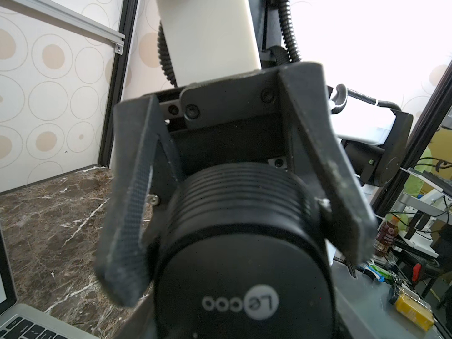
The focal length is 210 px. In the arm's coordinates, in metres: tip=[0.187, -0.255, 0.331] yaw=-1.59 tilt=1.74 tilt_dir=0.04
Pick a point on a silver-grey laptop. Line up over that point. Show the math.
Silver-grey laptop: at (16, 321)
Where the gripper would land: (244, 284)
Offset right in the image ≈ -0.247 m
Offset up in the image ≈ 0.156 m, after correcting for the viewing angle (in raw pixels, the point is below the landing spot)
Image right, in the arm's axes = (cos(yaw), sin(yaw)) = (cos(-1.59), sin(-1.59)) = (-0.019, -1.000)
Image up, in the arm's axes = (-sin(yaw), cos(yaw)) = (1.000, -0.019)
Move = offset right × image right + offset up × image up = -0.247 × (-0.019, -1.000) + 0.156 × (1.000, -0.019) = (0.161, 0.244) m
Goal = tip + move = (0.187, -0.255) + (0.161, 0.244) = (0.348, -0.011) m
Distance to move = √(0.161² + 0.244²) = 0.292 m
Lined up to begin with (within 0.02 m)? 0.292 ≥ 0.02, so no
